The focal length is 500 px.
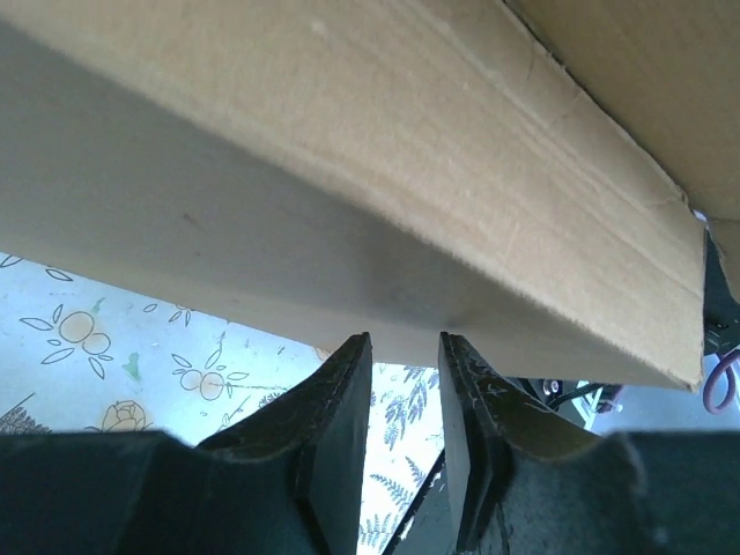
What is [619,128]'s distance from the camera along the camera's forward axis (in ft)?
0.38

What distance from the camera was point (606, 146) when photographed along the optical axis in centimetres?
11.3

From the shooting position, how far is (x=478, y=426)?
7.7 cm

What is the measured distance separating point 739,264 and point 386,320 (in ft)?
0.39

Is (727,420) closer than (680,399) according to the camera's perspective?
No

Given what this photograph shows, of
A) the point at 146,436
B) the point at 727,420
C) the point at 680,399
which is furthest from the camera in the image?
the point at 727,420

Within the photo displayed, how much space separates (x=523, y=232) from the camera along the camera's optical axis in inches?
3.85

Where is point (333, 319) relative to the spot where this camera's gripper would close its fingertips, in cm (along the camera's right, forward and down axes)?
(-2.4, 2.3, -0.6)

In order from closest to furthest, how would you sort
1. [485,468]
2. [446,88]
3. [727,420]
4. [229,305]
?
[485,468], [446,88], [229,305], [727,420]

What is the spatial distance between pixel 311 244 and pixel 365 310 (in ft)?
0.15

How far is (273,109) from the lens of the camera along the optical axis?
7.2cm

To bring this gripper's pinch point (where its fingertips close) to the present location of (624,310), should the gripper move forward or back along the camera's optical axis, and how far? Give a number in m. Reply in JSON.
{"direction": "back", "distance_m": 0.033}

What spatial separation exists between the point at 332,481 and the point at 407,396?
0.779ft

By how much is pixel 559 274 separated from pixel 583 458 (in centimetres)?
7.4

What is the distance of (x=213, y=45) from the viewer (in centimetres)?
6.8

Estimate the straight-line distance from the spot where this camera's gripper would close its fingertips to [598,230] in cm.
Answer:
6.4

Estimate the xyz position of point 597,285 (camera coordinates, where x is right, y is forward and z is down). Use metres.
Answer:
(0.053, 0.110, 0.002)

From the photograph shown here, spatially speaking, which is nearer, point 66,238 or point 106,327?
point 66,238

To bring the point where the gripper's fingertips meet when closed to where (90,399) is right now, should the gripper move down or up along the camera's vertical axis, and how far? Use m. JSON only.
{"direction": "down", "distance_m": 0.029}

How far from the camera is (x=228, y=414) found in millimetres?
241

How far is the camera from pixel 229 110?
0.228 feet

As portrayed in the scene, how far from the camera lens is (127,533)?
0.03 metres

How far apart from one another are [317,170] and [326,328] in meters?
0.12

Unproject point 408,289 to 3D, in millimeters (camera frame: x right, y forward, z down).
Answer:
(9, 115, 3)

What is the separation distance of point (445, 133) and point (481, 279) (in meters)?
0.03

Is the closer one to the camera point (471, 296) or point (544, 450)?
point (544, 450)

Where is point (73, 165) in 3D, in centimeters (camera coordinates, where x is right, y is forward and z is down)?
(-5.4, 9.7, -2.1)
